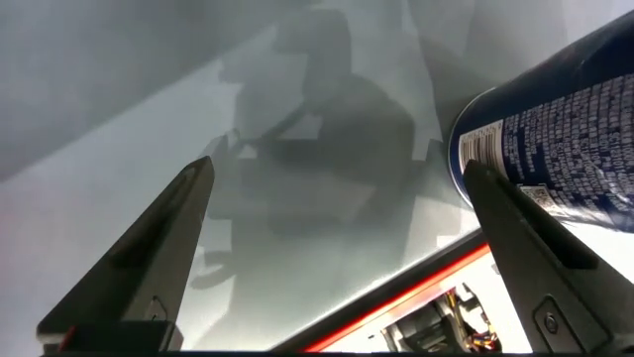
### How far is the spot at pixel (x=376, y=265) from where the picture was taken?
163mm

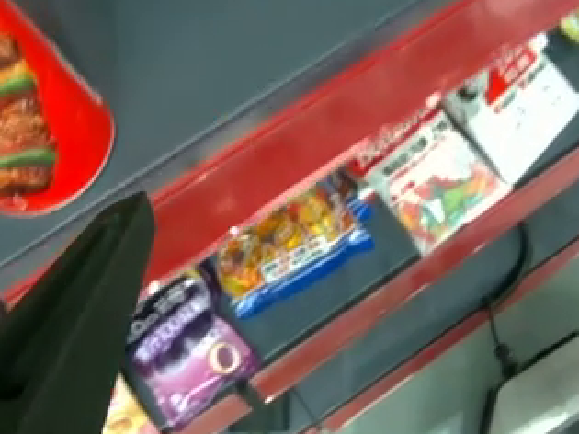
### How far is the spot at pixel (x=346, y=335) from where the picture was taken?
657mm

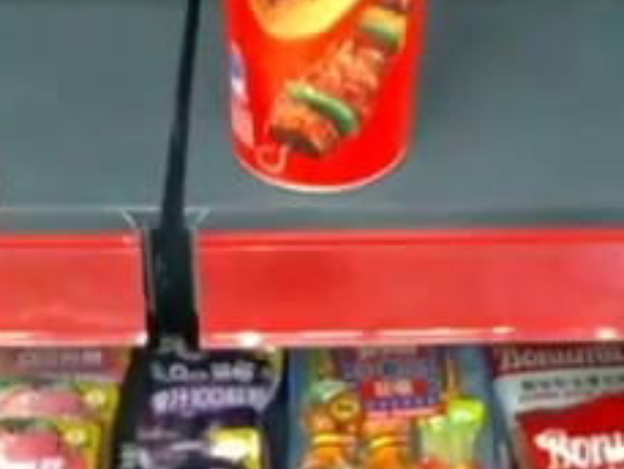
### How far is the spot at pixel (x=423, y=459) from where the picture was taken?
652mm

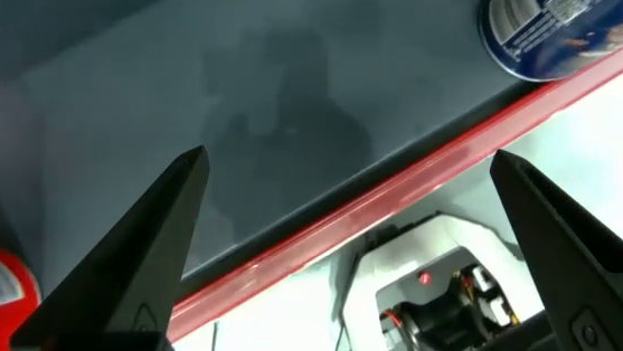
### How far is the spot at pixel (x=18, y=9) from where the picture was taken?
207mm

